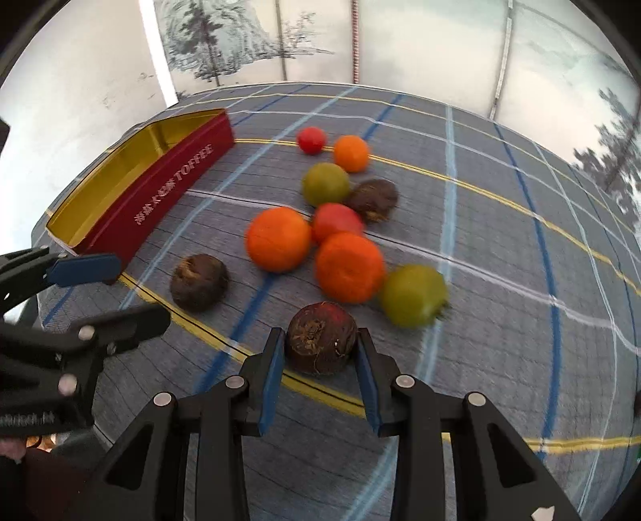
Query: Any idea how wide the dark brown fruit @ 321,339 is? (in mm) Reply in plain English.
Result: The width across the dark brown fruit @ 321,339 works out to 31 millimetres.
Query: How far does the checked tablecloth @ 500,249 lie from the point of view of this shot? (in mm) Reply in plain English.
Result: Along the camera's viewing axis, the checked tablecloth @ 500,249 is 159 millimetres out.
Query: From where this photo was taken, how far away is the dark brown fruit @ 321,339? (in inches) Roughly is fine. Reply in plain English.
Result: The camera sees the dark brown fruit @ 321,339 at a depth of 4 inches.
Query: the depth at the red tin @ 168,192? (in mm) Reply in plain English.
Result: The red tin @ 168,192 appears at a camera distance of 197 millimetres.
